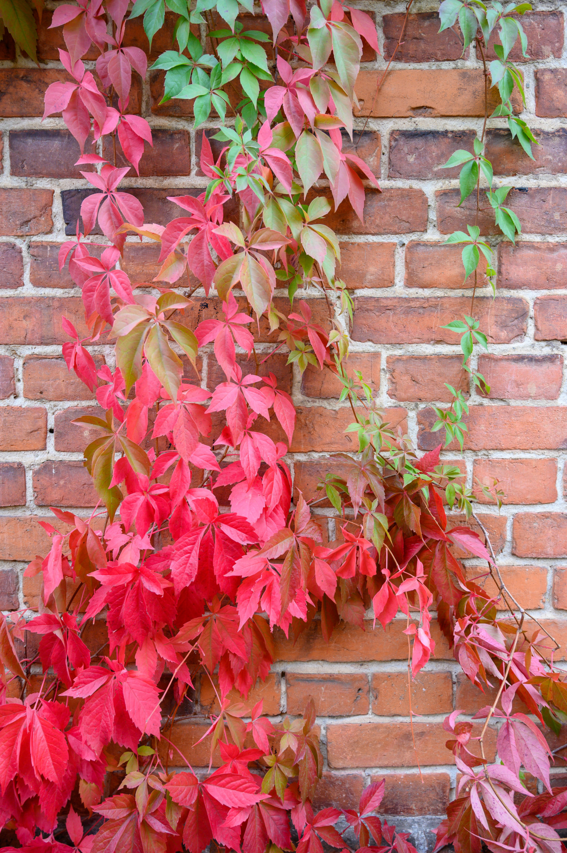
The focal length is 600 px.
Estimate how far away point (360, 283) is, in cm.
84.5
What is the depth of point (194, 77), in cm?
76.6
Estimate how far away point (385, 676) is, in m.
0.865
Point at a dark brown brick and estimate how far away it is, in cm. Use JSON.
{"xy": [433, 318], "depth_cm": 84.9}
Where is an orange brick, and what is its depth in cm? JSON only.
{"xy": [328, 694], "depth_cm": 86.3}
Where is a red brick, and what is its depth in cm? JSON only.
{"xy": [353, 643], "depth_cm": 86.4}
